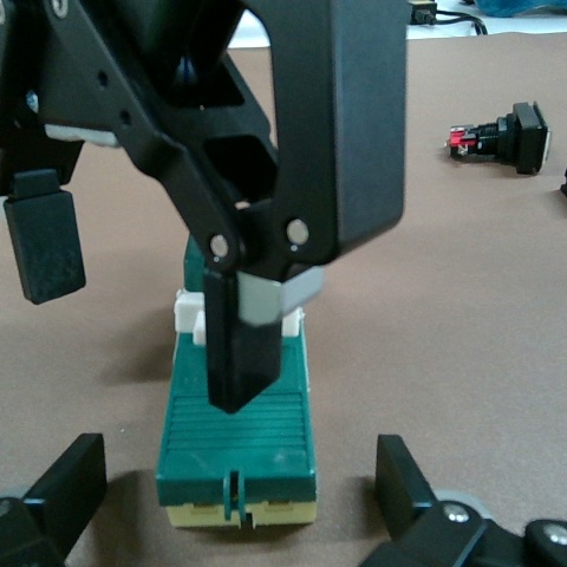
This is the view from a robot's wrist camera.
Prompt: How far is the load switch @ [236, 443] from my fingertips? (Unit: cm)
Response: 4.7

